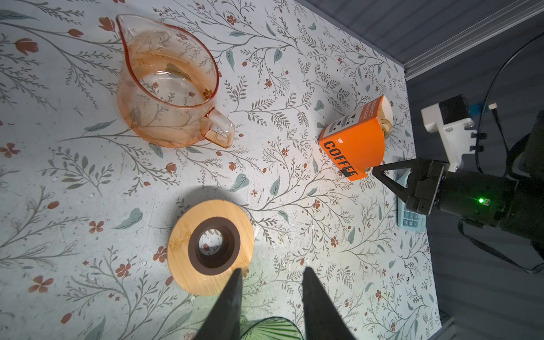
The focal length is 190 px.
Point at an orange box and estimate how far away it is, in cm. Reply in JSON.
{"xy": [352, 138], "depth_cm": 31.7}
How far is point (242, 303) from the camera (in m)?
0.255
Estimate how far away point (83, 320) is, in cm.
17.9
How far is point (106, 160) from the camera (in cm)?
20.4
